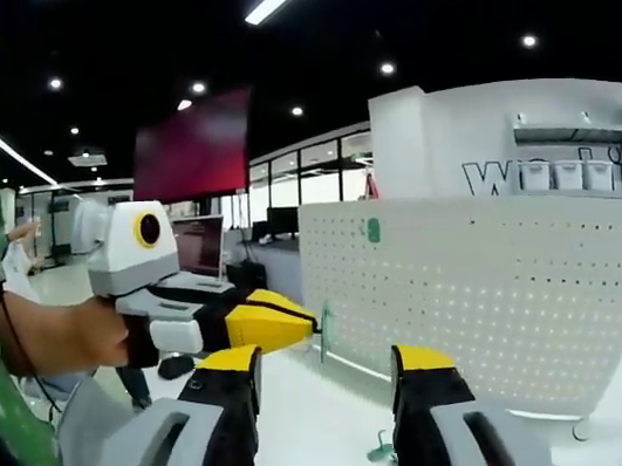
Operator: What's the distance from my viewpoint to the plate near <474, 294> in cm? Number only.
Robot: 30.8
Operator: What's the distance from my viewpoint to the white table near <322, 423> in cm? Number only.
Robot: 33.3
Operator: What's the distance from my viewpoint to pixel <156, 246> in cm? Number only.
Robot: 16.3
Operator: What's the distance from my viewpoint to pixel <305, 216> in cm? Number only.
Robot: 57.9
